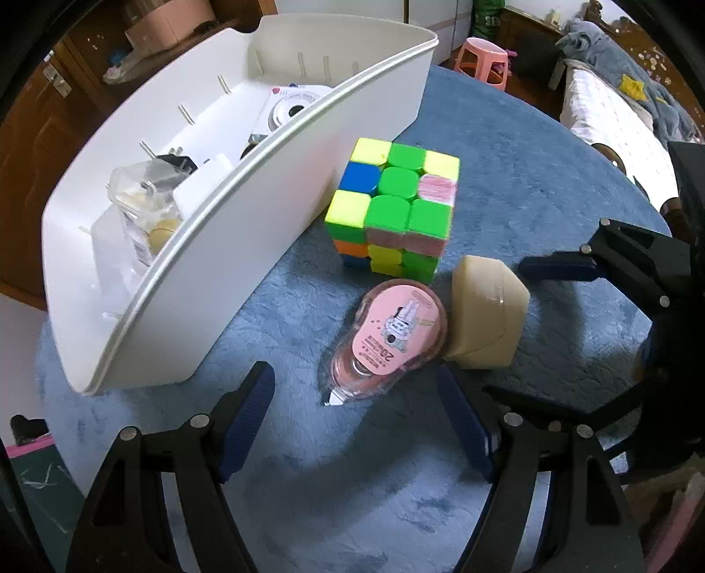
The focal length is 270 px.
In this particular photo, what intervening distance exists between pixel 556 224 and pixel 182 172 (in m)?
0.31

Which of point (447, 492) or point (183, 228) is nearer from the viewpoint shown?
point (183, 228)

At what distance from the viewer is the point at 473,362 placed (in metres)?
0.12

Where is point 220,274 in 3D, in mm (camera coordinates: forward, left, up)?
(120, 64, 10)

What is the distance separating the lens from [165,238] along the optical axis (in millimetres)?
128

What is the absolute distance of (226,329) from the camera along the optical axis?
15.7 centimetres

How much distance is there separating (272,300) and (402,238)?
0.09 m

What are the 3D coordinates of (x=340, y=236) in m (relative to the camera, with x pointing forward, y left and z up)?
(0.126, 0.006, 0.027)

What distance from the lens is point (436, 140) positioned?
0.613 feet

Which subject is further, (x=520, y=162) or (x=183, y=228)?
(x=520, y=162)

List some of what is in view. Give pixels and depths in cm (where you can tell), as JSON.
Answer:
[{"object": "white bin", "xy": [246, 247], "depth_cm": 12.5}, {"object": "clear plastic case", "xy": [141, 207]}, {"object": "pink correction tape dispenser", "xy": [387, 344], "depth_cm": 13.2}]

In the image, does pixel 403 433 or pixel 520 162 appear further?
pixel 520 162

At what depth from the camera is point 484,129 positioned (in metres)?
0.19

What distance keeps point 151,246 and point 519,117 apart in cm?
33.7

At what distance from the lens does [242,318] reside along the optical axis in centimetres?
15.8

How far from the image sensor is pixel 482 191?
6.71 inches

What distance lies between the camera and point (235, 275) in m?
0.13

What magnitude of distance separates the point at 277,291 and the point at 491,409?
0.433ft
